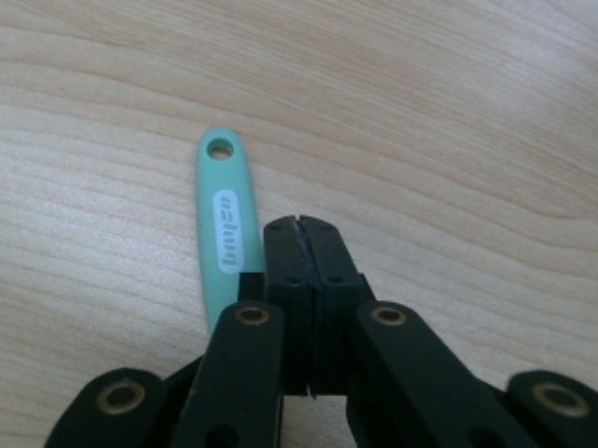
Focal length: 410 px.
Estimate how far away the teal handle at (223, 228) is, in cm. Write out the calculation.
Real size ≈ 1.6 cm
Endpoints: (199, 230), (257, 226)
Size in pixels = sqrt((257 - 199)^2 + (230 - 226)^2) = 58 px
Distance = focal length * real size / size in pixels = 410 * 1.6 / 58 = 11.3 cm
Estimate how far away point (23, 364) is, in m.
0.106
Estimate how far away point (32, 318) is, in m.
0.109
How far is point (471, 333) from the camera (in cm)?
11.8
